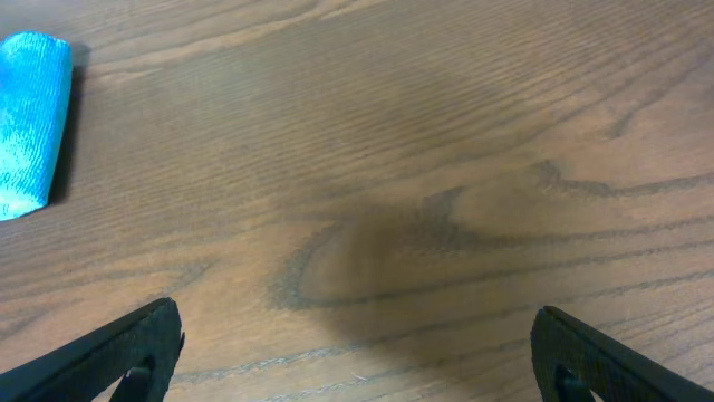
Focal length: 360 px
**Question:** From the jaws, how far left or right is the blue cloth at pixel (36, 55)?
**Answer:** 25.0 cm left, more or less.

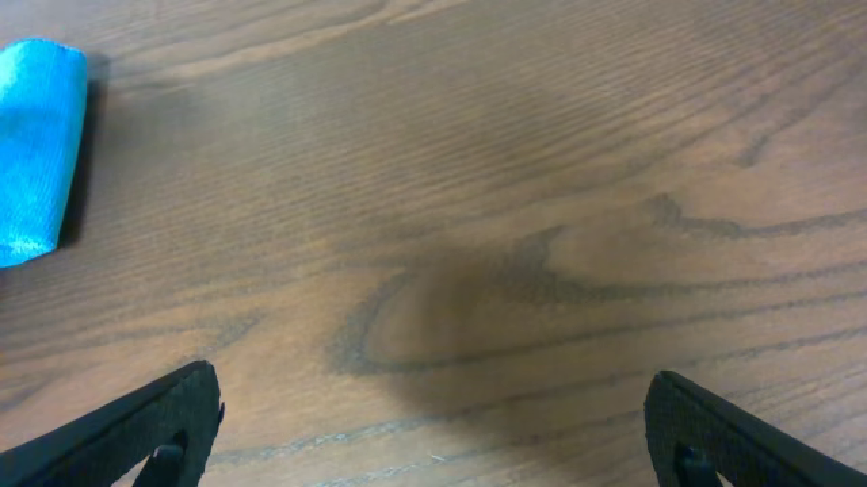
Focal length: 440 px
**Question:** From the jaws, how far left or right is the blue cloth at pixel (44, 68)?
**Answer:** 25.0 cm left, more or less.

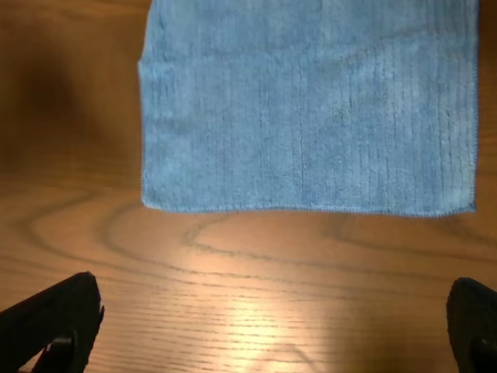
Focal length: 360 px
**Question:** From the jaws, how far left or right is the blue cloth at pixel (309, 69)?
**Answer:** 3.3 cm right, more or less.

